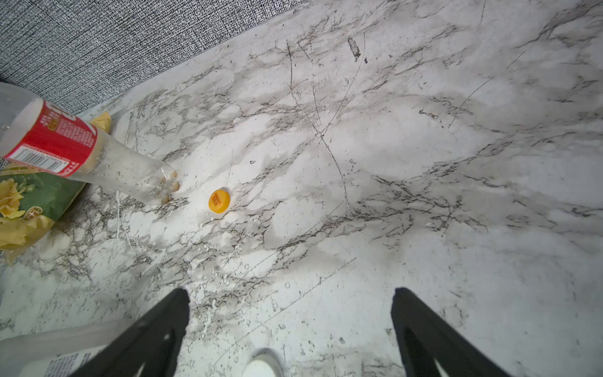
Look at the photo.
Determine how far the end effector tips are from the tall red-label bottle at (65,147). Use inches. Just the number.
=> 10.4
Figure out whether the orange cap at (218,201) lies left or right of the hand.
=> left
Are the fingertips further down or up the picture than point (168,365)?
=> up
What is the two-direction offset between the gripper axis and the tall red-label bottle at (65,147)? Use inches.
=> 8.9 to the left; 1.0 up
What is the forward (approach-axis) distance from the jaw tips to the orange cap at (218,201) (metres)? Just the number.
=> 0.175
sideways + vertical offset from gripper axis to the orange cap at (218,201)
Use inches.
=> 4.0 to the left; 2.2 down
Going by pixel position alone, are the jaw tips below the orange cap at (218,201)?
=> yes
